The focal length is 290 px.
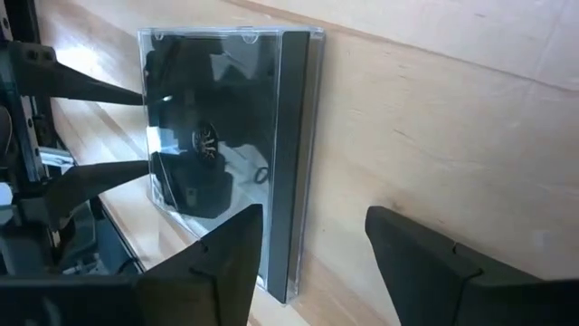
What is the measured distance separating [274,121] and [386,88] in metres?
0.048

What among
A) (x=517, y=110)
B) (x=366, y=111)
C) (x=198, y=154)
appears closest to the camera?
(x=517, y=110)

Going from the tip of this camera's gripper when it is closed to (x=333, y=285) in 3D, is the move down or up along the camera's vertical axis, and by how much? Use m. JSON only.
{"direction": "down", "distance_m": 0.033}

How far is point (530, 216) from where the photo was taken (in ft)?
0.246

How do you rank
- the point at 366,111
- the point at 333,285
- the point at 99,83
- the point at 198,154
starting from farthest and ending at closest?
the point at 99,83 → the point at 198,154 → the point at 333,285 → the point at 366,111

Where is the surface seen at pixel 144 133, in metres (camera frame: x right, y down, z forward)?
(-0.118, -0.026, 0.236)

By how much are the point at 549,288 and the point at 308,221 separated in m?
0.092

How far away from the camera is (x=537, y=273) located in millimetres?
76

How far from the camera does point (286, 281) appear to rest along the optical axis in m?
0.139

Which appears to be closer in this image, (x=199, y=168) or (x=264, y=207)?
(x=264, y=207)

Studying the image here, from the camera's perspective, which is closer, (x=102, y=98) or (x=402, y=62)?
(x=402, y=62)

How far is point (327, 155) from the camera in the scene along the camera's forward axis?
0.114m

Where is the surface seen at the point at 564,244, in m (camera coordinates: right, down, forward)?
(0.067, 0.019, 0.072)

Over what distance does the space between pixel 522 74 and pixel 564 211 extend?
0.035 meters

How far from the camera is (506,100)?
7.3cm

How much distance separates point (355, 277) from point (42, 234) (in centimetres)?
21.5

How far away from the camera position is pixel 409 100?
0.292 feet

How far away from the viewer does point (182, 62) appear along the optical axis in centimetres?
16.3

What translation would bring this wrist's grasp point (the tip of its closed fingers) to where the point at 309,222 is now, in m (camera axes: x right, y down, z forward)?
(-0.002, 0.006, 0.019)

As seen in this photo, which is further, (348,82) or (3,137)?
(3,137)

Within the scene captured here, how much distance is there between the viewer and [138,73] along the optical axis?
0.726 ft

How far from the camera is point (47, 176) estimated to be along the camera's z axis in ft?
0.717

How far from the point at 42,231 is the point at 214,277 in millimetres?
213

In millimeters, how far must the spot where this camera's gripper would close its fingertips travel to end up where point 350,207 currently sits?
13

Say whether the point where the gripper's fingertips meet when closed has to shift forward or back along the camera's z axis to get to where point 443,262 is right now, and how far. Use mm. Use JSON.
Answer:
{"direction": "back", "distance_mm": 44}

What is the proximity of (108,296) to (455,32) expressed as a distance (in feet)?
0.308

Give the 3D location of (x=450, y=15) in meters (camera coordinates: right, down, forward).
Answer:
(0.043, -0.040, 0.077)
